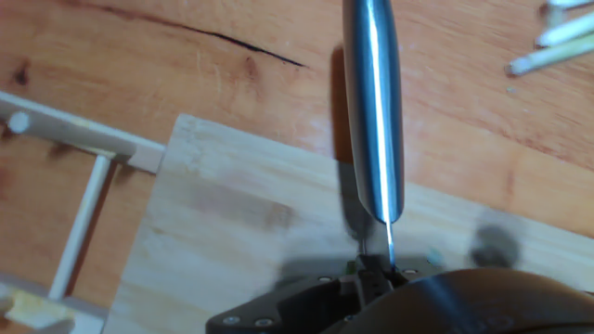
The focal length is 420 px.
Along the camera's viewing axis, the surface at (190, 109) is 0.284 meters out.
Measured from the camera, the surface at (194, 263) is 0.259 meters away.
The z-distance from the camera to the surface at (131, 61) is 0.289 meters.
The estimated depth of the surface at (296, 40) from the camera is 0.282 meters.
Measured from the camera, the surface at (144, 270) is 0.262 meters away.
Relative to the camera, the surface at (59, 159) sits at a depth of 0.288 meters.
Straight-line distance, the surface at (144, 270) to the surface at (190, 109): 0.108 meters.
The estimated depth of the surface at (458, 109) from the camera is 0.271 meters.
